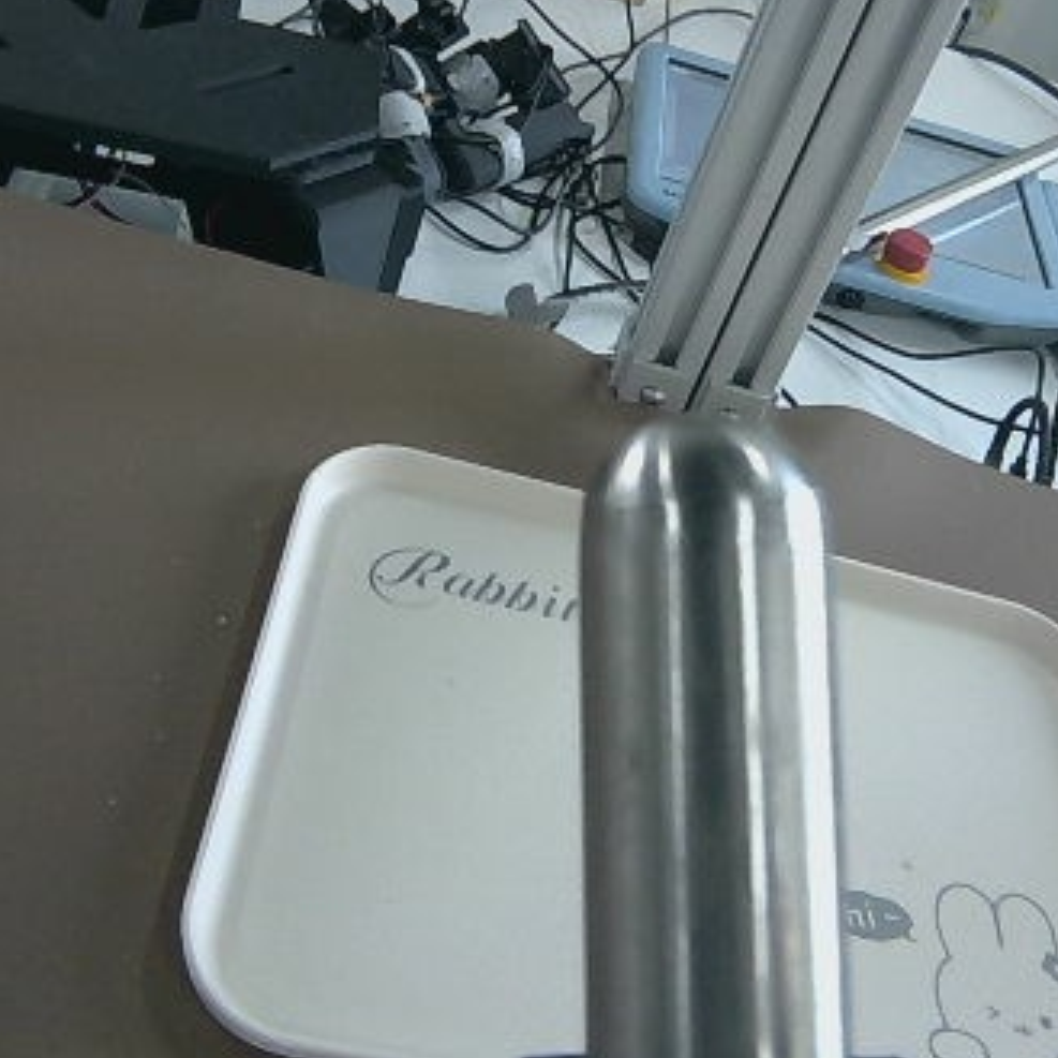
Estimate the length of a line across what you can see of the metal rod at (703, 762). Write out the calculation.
True size ≈ 1.8 cm
Endpoints: (587, 763), (831, 761)
Apparent size = √((831 - 587)² + (763 - 761)²) = 244 px
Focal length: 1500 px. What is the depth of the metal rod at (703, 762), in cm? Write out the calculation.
Depth = focal length × true size / apparent size = 1500 × 1.8 / 244 = 11.1 cm
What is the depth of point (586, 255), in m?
0.884
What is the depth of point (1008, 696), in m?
0.554
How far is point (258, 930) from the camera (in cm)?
39.9
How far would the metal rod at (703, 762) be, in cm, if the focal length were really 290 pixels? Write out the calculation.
Depth = focal length × true size / apparent size = 290 × 1.8 / 244 = 2.1 cm
